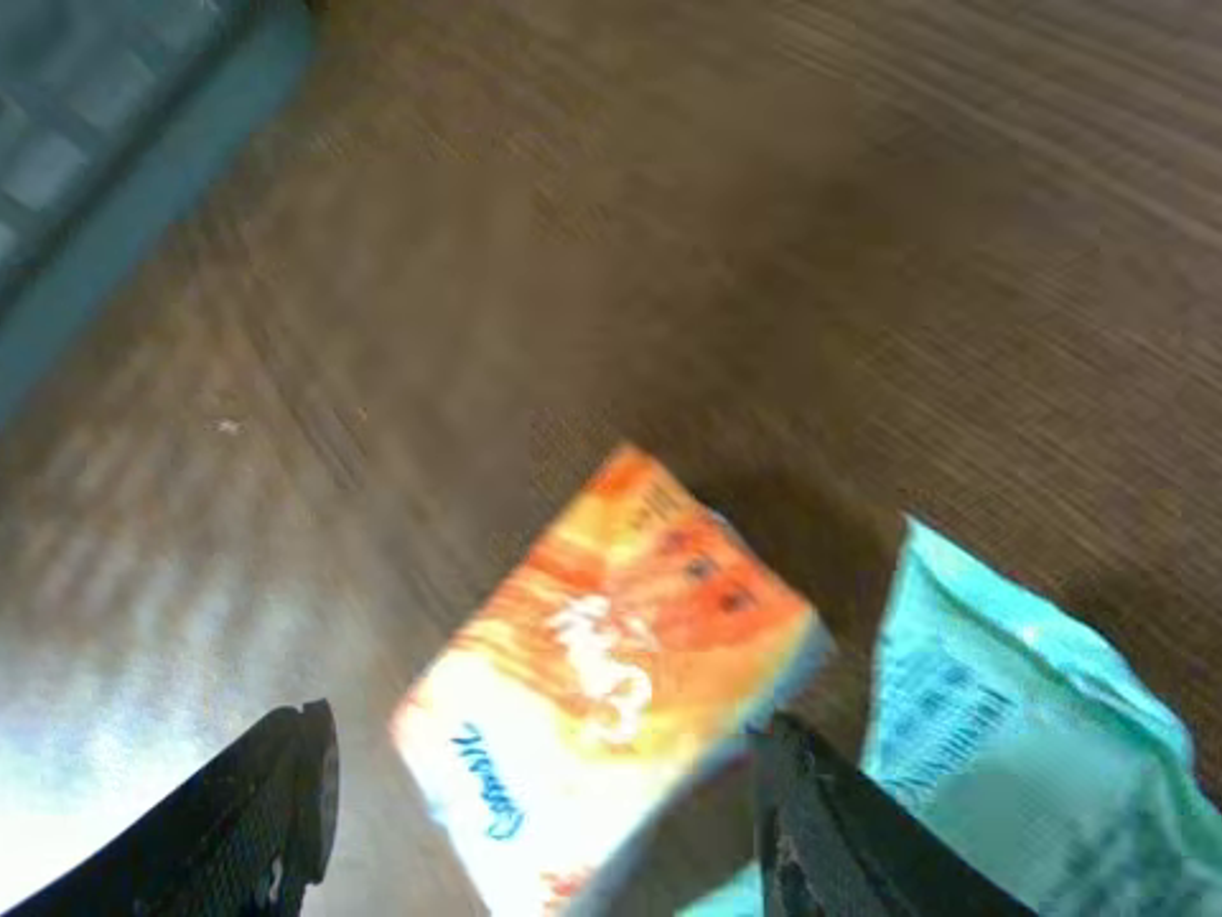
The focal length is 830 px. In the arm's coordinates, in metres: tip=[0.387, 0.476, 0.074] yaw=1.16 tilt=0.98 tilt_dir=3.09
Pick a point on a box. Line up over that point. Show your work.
Box: pixel (612, 653)
Spot straight below the gripper: (664, 793)
Offset right in the image ≈ -0.007 m
Offset up in the image ≈ 0.023 m
Image right, in the arm's axes = (cos(yaw), sin(yaw)) = (cos(1.16), sin(1.16)) = (0.399, 0.917)
Image up, in the arm's axes = (-sin(yaw), cos(yaw)) = (-0.917, 0.399)
Move = offset right × image right + offset up × image up = -0.007 × (0.399, 0.917) + 0.023 × (-0.917, 0.399) = (-0.024, 0.003) m
Target = tip + move = (0.387, 0.476) + (-0.024, 0.003) = (0.363, 0.479) m
Length of the move = √((-0.024)² + 0.003²) = 0.024 m
Lined up before the move (within 0.02 m)? 0.024 ≥ 0.02, so no
